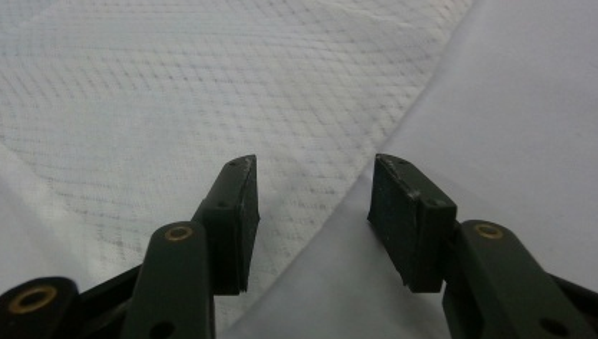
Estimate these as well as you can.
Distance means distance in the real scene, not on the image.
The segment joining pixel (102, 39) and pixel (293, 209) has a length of 14.5 centimetres.
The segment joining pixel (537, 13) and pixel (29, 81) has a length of 24.9 centimetres.
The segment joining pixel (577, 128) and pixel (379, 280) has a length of 9.2 centimetres.
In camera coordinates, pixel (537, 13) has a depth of 13.8 centimetres.
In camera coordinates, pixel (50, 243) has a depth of 12.0 centimetres.
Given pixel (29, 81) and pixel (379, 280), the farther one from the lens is pixel (29, 81).
